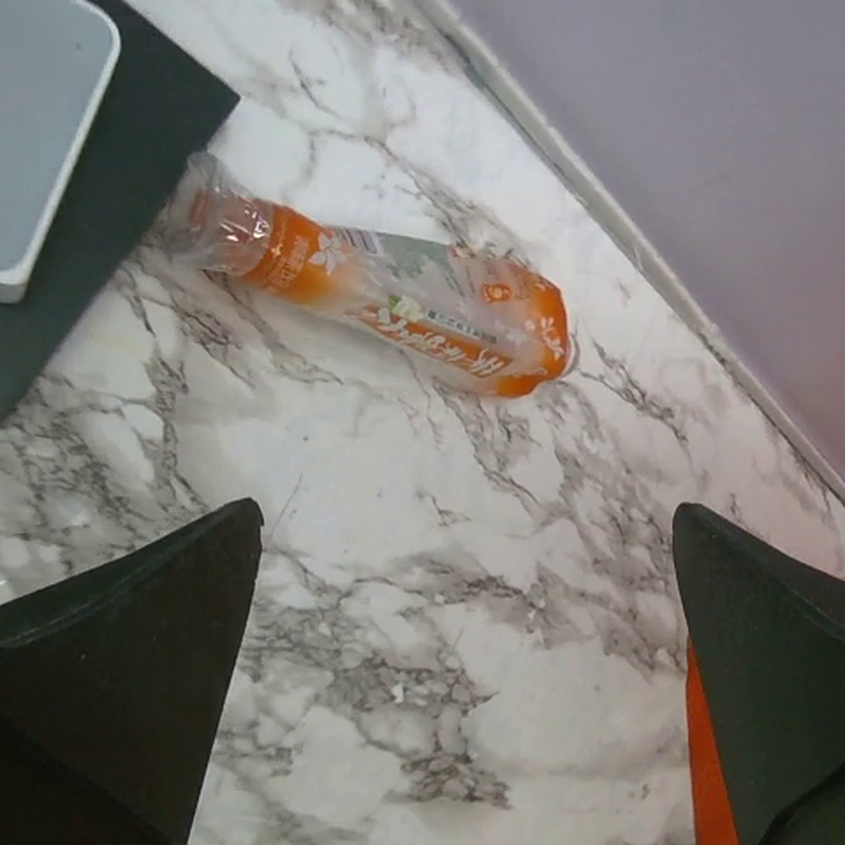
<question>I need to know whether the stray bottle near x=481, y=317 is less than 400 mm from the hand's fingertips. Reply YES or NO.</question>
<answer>YES</answer>
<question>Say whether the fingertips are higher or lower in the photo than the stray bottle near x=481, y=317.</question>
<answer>lower</answer>
